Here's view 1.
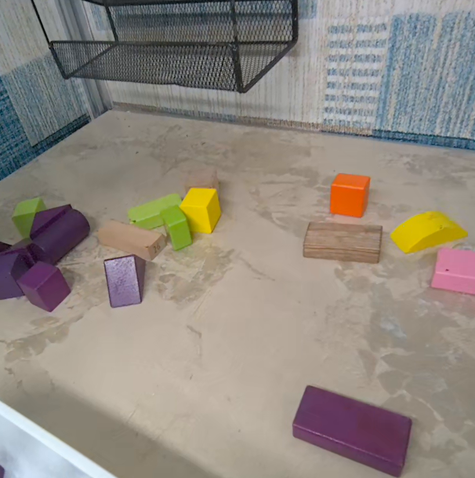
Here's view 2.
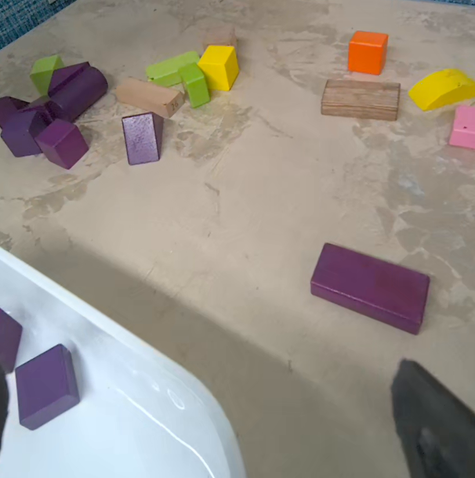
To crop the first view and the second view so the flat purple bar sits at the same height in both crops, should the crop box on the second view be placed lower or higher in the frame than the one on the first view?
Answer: higher
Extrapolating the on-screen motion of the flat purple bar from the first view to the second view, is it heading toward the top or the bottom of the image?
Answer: the top
